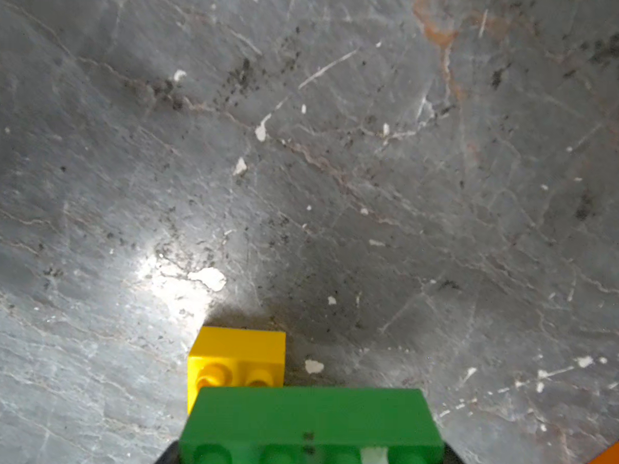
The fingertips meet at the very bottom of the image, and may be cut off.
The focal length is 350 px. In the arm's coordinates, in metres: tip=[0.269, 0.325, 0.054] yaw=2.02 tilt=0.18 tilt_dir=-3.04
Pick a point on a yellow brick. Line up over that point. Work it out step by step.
Yellow brick: at (234, 357)
Spot straight below the gripper: (317, 458)
Gap right in the picture ≈ -0.026 m
Gap up in the picture ≈ 0.016 m
Picture right, in the arm's axes = (cos(yaw), sin(yaw)) = (cos(2.02), sin(2.02)) = (-0.434, 0.901)
Picture up, in the arm's axes = (-sin(yaw), cos(yaw)) = (-0.901, -0.434)
Move = gap right × picture right + gap up × picture up = -0.026 × (-0.434, 0.901) + 0.016 × (-0.901, -0.434) = (-0.003, -0.030) m
New position = tip + move = (0.269, 0.325) + (-0.003, -0.030) = (0.266, 0.295) m
Distance to move = √((-0.003)² + (-0.030)²) = 0.030 m
Lined up before the move (within 0.02 m)? 0.030 ≥ 0.02, so no
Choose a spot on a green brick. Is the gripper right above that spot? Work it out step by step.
Green brick: at (306, 462)
Spot straight below the gripper: (317, 458)
Gap right in the picture ≈ -0.004 m
Gap up in the picture ≈ 0.004 m
Picture right, in the arm's axes = (cos(yaw), sin(yaw)) = (cos(2.02), sin(2.02)) = (-0.434, 0.901)
Picture up, in the arm's axes = (-sin(yaw), cos(yaw)) = (-0.901, -0.434)
Move = gap right × picture right + gap up × picture up = -0.004 × (-0.434, 0.901) + 0.004 × (-0.901, -0.434) = (-0.002, -0.005) m
New position = tip + move = (0.269, 0.325) + (-0.002, -0.005) = (0.267, 0.320) m
Distance to move = √((-0.002)² + (-0.005)²) = 0.005 m
Lined up (within 0.02 m)? 0.005 < 0.02, so yes
